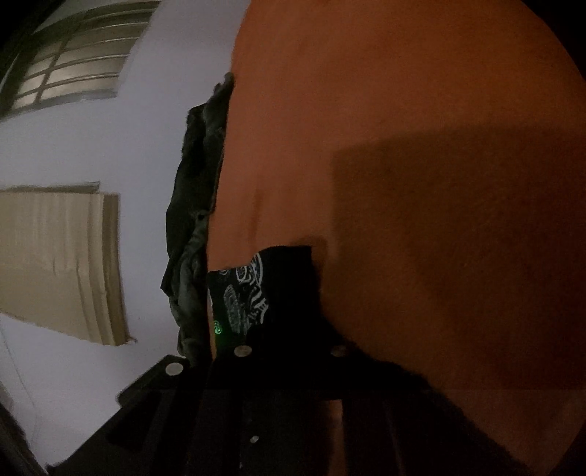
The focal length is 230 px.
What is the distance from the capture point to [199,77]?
1.860ft

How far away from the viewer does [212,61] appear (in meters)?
0.56

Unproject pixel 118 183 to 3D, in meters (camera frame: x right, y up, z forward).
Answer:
(-0.601, 0.213, 0.584)

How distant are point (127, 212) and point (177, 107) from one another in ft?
1.31

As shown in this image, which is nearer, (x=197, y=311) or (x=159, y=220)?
(x=197, y=311)

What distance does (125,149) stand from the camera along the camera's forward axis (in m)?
0.56

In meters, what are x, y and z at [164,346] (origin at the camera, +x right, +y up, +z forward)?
(-0.545, -0.433, 0.780)

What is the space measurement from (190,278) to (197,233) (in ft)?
0.34

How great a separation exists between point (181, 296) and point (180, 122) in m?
0.56

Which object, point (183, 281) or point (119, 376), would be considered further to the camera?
point (119, 376)

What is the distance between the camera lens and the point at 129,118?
0.53 m

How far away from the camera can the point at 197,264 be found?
478 millimetres

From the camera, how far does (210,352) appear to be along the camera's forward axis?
1.337 feet

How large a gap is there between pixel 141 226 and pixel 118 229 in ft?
0.32

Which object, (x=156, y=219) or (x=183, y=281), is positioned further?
(x=156, y=219)

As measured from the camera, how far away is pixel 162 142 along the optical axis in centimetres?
60.0

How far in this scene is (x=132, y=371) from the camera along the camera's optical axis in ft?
2.43

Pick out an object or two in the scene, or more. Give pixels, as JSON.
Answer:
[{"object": "pale wall", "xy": [110, 139]}]
